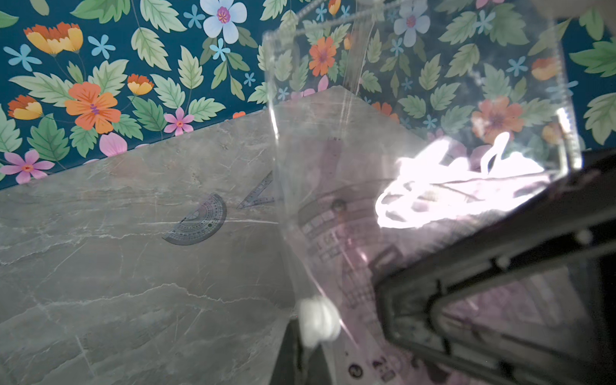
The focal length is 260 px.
Q1. Can you measure the grey semicircular protractor located at x=201, y=221 to the white round snap located at x=317, y=320 in inches?
A1. 13.1

Q2. please estimate depth for the grey set square located at x=258, y=197
Report lengths in inches.
A2. 16.5

Q3. From where the camera is, is the white round snap located at x=317, y=320 the more distant one compared to the grey semicircular protractor located at x=201, y=221?
A3. No

Q4. How far is point x=54, y=380 from where the picture was taken in inches?
A4. 9.7

Q5. Depth of point x=157, y=251 from the viewer in inches?
A5. 13.5

Q6. Point x=156, y=368 and point x=147, y=287: which is further from the camera?
A6. point x=147, y=287

Q7. What's the distance from my viewpoint to point x=88, y=237 in inches?
A7. 13.7

